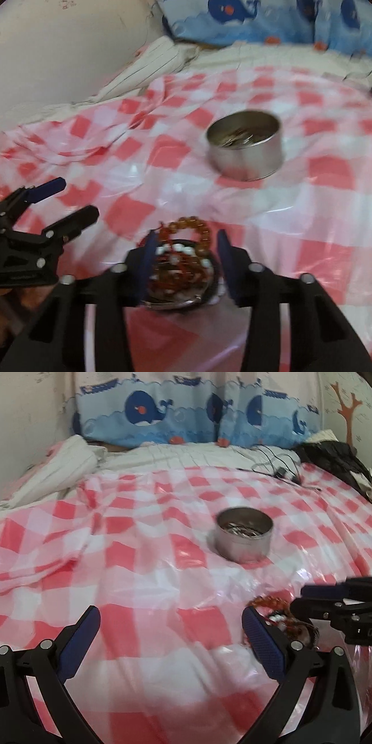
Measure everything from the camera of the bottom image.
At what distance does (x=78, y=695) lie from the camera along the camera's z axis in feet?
0.328

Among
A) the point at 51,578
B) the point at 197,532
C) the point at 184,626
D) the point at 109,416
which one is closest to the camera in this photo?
the point at 184,626

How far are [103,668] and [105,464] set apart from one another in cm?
83.3

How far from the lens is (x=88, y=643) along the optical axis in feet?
0.279

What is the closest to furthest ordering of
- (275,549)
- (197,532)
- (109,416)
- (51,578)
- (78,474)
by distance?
(51,578)
(275,549)
(197,532)
(78,474)
(109,416)

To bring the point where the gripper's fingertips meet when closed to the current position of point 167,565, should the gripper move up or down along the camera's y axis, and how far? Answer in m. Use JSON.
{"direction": "up", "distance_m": 0.027}

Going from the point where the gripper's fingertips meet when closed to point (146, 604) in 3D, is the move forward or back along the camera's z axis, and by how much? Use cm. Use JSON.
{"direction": "forward", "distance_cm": 5.1}

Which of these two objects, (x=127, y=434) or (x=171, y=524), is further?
(x=127, y=434)

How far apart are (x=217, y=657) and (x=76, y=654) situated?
121 millimetres

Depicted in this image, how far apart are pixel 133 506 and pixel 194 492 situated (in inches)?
6.72

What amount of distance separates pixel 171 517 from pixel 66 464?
519 mm

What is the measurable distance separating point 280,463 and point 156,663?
95.1 centimetres

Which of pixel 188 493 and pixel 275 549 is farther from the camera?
pixel 188 493

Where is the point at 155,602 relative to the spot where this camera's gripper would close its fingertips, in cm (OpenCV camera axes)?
(-2.0, 1.3, 5.7)

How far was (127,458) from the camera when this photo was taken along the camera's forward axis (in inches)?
27.54

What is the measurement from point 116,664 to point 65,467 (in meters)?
0.655

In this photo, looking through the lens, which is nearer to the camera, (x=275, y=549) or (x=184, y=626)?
(x=184, y=626)

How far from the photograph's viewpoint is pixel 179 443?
888 mm

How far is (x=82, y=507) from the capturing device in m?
0.365

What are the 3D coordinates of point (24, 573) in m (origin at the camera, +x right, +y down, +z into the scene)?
(-0.250, 0.024, 0.188)

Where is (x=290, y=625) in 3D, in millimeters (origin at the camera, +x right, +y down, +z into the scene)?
(121, 76, 166)

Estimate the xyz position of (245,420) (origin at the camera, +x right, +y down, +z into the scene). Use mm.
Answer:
(354, -763, 721)

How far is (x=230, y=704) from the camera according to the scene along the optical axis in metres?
0.104

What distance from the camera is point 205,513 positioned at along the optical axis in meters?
0.360

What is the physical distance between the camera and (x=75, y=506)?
0.363m

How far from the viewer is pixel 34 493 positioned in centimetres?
36.3

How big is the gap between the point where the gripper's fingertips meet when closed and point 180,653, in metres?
0.054
